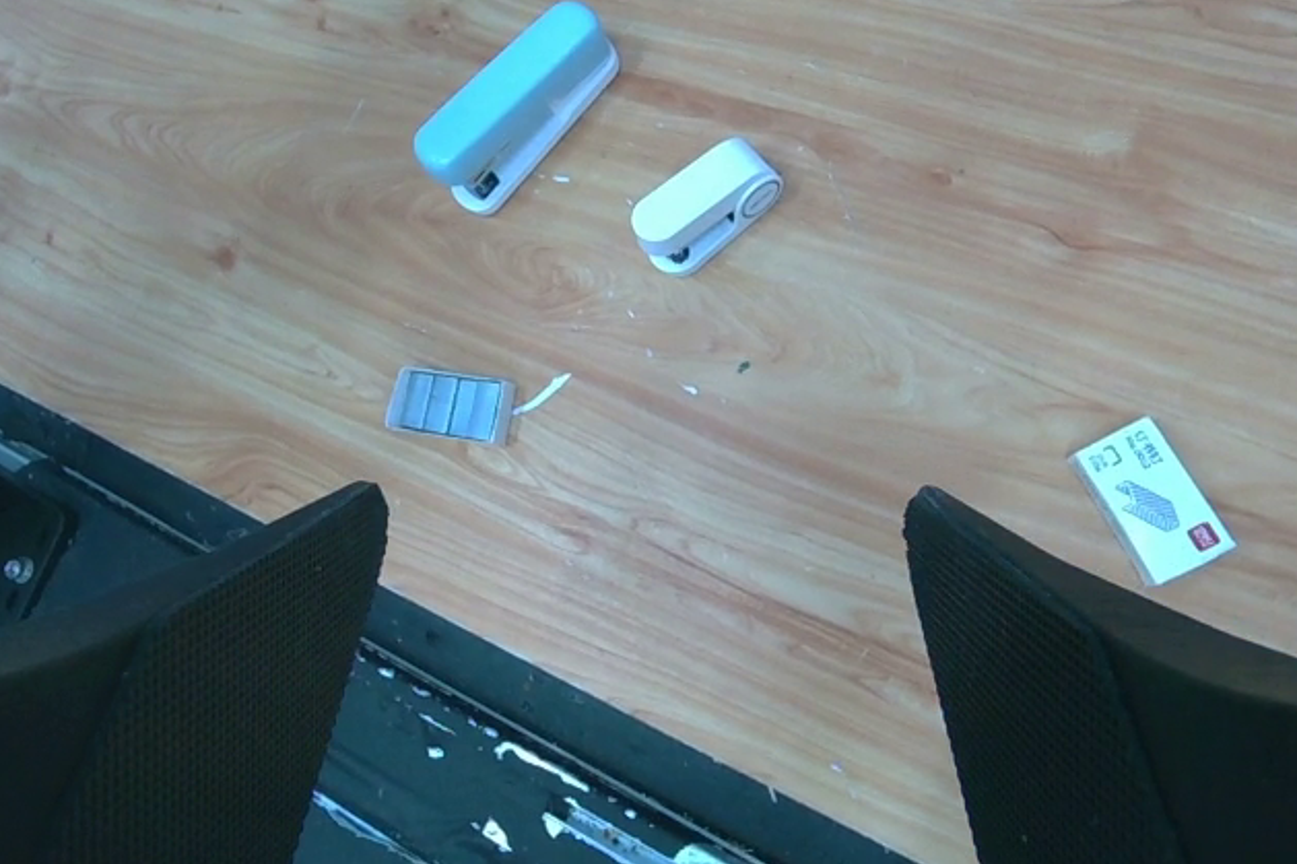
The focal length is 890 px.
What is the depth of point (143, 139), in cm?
51.3
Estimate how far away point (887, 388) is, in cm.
36.9
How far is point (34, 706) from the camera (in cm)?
6.9
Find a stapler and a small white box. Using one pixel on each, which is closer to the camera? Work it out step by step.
Stapler: pixel (487, 137), depth ≈ 39.6 cm
Small white box: pixel (1149, 497), depth ≈ 31.8 cm
Compare the depths: 31.8 < 39.6
Answer: small white box
